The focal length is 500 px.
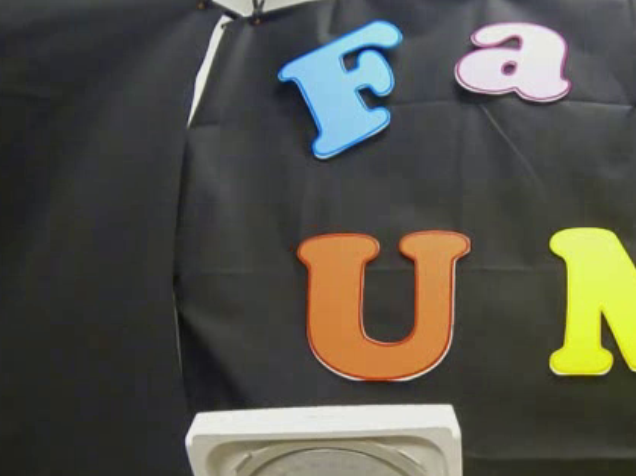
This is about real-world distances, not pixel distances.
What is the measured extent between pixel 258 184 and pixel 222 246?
150 mm

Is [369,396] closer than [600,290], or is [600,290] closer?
[600,290]

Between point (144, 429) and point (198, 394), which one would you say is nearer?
point (144, 429)

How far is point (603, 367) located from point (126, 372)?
33.21 inches

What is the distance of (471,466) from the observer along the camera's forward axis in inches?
27.37

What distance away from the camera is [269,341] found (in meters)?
0.89

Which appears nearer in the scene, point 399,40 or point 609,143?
point 609,143

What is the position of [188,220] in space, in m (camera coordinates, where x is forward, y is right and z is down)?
(1.000, -0.274, -0.055)

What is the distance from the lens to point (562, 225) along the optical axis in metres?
0.76

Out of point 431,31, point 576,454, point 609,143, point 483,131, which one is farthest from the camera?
point 431,31

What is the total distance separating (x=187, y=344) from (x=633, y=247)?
85.7cm

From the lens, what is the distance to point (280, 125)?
1004 mm

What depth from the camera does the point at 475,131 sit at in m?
0.87

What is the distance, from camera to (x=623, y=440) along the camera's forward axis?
0.60 metres

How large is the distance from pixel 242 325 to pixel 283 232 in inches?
8.14

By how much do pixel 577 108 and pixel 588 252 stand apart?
32.6 centimetres

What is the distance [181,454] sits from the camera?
82.9cm

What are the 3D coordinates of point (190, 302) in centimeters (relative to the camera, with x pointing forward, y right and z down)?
(95.5, -26.2, 12.5)

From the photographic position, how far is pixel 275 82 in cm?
103.9

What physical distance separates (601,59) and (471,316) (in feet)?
2.09

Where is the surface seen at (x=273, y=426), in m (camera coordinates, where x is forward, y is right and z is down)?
(0.352, -0.042, 0.158)

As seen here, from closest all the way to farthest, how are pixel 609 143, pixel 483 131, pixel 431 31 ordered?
pixel 609 143
pixel 483 131
pixel 431 31

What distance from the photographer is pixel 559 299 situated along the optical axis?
730 mm
